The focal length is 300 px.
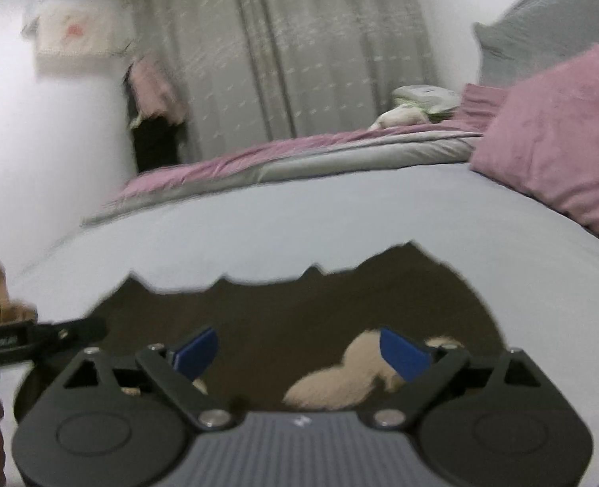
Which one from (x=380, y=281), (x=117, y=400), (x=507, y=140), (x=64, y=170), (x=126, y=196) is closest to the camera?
(x=117, y=400)

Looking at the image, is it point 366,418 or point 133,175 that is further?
point 133,175

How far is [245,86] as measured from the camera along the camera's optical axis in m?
2.114

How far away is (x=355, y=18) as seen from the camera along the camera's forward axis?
5.823ft

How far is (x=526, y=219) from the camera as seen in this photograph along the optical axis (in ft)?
1.203

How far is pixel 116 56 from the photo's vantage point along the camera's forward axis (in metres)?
1.946

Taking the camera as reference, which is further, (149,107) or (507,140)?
(149,107)

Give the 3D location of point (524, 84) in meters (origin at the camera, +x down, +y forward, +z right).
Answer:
(-0.408, 0.490, 0.553)

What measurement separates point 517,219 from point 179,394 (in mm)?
501

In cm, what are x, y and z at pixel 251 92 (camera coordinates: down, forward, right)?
(-121.3, 212.8, -38.0)

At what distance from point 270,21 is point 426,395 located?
2594 millimetres

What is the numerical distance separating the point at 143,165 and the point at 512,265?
2662 mm

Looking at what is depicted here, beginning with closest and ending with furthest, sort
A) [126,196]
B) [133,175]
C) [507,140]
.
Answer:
[507,140] → [126,196] → [133,175]

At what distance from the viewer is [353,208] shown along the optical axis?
566mm

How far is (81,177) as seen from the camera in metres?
1.715

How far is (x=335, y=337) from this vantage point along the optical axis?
0.196 meters

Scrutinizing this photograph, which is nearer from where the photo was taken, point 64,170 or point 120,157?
point 64,170

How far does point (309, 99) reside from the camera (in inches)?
83.06

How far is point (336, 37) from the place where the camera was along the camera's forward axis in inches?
73.50

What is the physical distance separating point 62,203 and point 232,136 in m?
1.451

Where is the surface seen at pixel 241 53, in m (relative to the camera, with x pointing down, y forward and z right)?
(-1.550, 2.004, -0.468)

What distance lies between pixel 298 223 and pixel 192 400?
1.611ft

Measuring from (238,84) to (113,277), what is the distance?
6.966 ft
